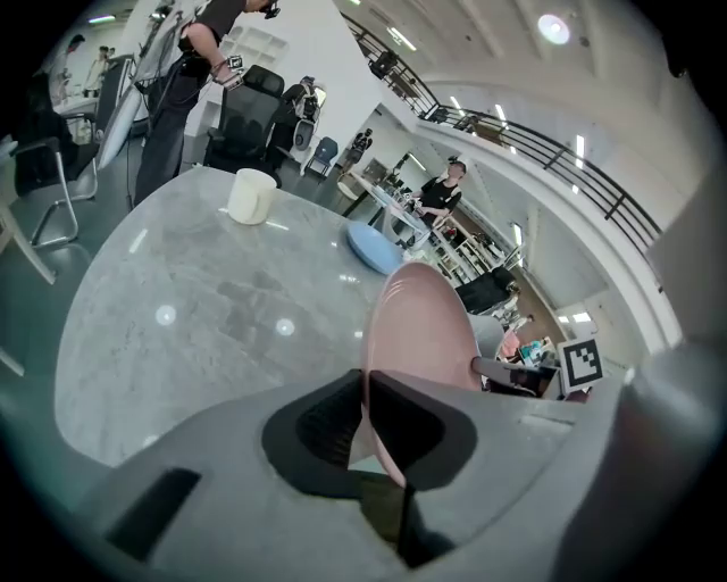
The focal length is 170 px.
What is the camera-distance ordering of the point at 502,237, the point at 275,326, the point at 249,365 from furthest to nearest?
the point at 502,237
the point at 275,326
the point at 249,365

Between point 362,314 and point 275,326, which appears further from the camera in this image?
point 362,314

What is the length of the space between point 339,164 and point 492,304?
519.0cm

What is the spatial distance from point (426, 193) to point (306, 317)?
2035mm

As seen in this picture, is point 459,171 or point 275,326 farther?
point 459,171

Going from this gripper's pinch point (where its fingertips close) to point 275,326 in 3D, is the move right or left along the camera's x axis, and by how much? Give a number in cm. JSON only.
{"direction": "left", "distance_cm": 13.6}

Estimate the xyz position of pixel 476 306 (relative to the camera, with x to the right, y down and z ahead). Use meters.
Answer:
(1.124, 0.204, 1.518)

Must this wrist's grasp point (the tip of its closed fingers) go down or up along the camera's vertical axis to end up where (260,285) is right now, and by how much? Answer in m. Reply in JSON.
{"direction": "up", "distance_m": 0.053}

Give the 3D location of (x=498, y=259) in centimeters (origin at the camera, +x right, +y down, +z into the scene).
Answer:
(222.0, -43.0, 238.7)

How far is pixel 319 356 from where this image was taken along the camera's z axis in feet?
0.811

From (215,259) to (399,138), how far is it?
21.562ft

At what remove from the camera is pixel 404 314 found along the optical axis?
161mm

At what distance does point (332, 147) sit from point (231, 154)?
7.975 ft

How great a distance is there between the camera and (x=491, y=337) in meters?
1.209

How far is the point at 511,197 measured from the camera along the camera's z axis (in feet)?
9.449

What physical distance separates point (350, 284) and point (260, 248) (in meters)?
0.210

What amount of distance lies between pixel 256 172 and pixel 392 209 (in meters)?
1.283

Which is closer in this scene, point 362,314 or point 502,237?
point 362,314

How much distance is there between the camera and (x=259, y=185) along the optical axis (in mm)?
268

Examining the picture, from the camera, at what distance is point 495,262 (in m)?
2.388

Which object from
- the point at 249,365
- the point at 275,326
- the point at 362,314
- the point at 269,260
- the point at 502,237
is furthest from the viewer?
the point at 502,237

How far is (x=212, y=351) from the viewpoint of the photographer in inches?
6.21

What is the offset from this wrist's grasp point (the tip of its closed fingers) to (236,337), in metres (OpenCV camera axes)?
(-0.171, 0.013, 0.077)

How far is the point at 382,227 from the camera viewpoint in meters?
1.011

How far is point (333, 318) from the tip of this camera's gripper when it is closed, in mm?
210

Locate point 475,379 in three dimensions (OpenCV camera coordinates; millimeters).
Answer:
(174, 145, 219)

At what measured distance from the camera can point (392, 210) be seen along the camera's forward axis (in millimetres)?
1360
